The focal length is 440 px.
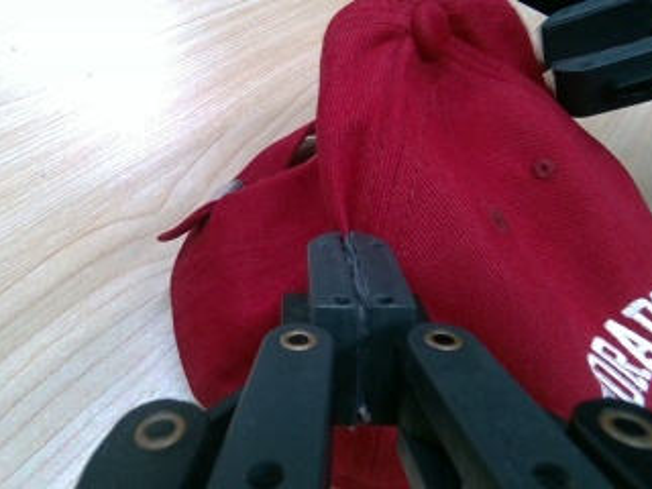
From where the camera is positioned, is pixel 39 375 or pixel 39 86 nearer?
pixel 39 375

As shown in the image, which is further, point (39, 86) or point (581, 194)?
point (39, 86)

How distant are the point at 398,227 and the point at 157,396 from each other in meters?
0.11

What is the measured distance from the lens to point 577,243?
150mm

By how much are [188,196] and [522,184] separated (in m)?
0.14

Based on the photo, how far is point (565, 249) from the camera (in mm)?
149

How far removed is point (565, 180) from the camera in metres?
0.15

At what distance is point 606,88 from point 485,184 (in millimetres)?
74

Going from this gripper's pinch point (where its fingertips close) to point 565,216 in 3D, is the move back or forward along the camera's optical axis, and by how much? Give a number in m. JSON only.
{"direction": "forward", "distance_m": 0.036}

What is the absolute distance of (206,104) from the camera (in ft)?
0.79

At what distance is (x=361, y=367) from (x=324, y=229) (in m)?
0.06

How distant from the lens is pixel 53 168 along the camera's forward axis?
198 millimetres

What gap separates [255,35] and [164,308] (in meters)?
0.20

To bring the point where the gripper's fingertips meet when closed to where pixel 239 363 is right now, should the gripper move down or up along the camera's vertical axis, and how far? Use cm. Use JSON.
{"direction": "down", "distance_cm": 2.7}

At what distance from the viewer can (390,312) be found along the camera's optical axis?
80 millimetres

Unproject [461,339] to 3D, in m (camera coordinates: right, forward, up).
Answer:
(0.022, 0.073, -0.015)

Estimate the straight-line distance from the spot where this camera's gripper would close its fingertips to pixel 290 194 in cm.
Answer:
3.9

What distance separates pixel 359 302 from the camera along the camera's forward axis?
82 millimetres

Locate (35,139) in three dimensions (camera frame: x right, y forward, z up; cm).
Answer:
(-14.1, 20.5, 5.1)

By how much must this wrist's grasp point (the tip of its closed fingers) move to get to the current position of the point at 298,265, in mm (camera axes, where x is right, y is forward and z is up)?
(-11, 16, 1)

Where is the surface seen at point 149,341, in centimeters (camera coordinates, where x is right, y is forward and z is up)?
(-6.8, 16.5, -3.7)

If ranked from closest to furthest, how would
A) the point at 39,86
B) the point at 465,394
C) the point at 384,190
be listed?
the point at 465,394 → the point at 384,190 → the point at 39,86

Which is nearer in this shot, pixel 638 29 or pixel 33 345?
pixel 33 345

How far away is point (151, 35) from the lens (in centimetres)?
26.3

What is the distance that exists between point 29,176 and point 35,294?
6.2cm

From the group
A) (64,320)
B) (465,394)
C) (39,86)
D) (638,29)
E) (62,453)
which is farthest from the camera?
(39,86)

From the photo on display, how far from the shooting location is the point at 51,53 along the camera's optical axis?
0.784ft
